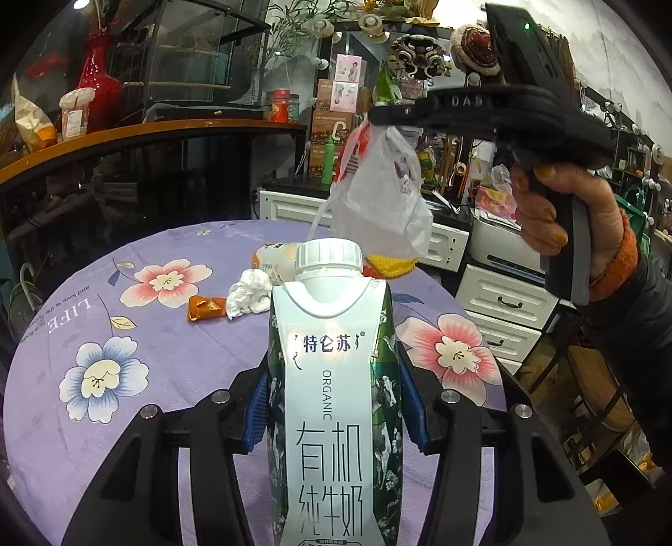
Is the spot at pixel (158, 414) more remote from the camera than the spot at pixel (261, 400)?

no

Locate the crumpled white tissue and estimate the distance from the camera (cm).

(250, 292), 33.5 centimetres

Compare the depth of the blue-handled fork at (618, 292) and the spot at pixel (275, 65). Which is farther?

I can't see the blue-handled fork here.

i need the depth for the purple flowered table at (126, 378)
In cm, please.

20.2 centimetres

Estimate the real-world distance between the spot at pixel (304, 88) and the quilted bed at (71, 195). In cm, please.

I can't find the quilted bed in this picture.

